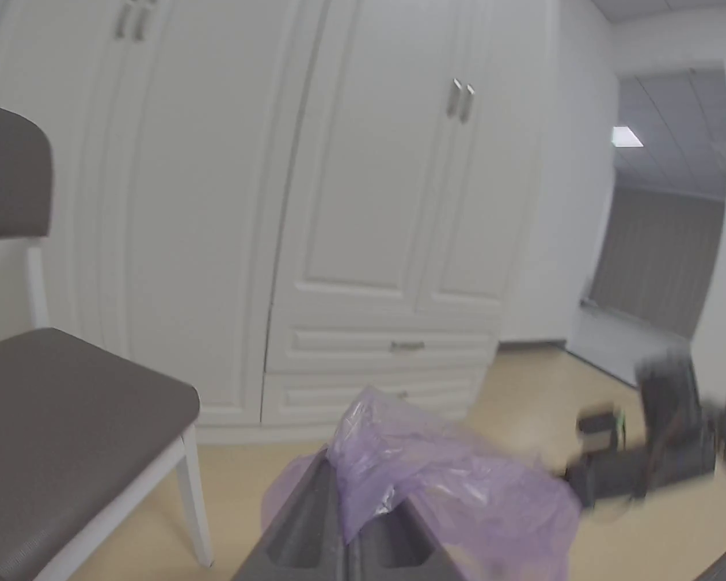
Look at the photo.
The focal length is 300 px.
Query: Which is closer: point (x=419, y=278), point (x=241, y=502)?
Result: Point (x=241, y=502), by the look of it.
Query: Give the depth of point (x=407, y=243) relative to the camera.
Result: 77.3 cm from the camera.
Query: Quick one: how much further out is point (x=408, y=28) than point (x=130, y=403)?
Result: Just about 33.1 cm.
Query: Would point (x=569, y=245) be more than 270 cm from the camera in this shot?
Result: no
